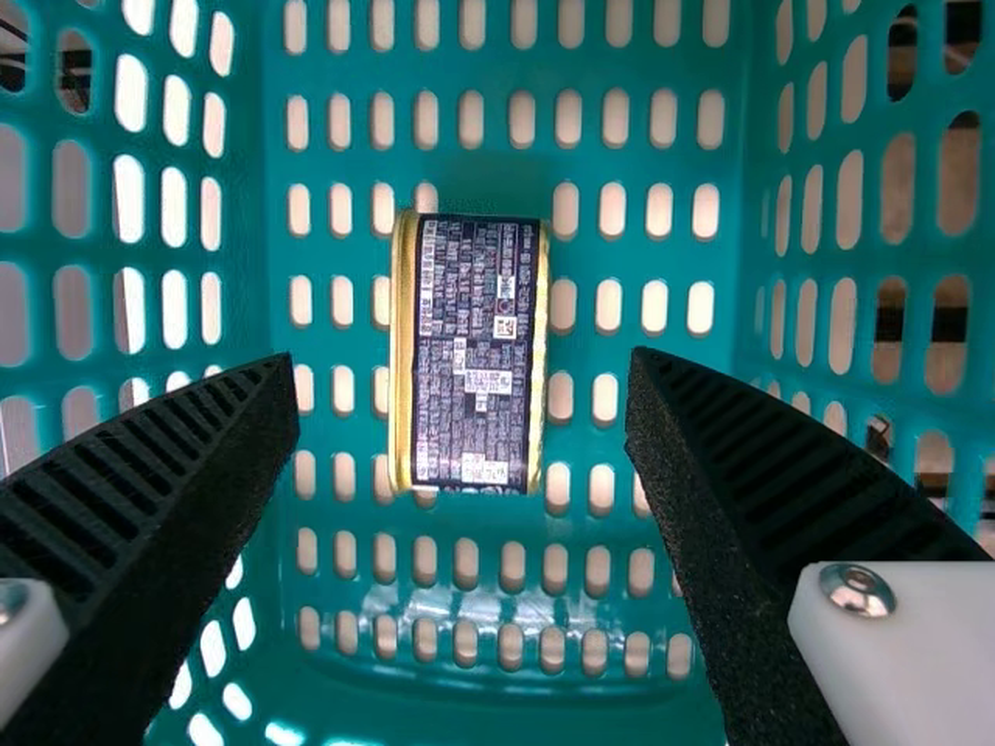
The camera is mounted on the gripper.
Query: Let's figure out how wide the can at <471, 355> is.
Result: About 51 mm, judging by the image.
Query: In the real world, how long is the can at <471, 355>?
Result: Best guess, 92 mm.
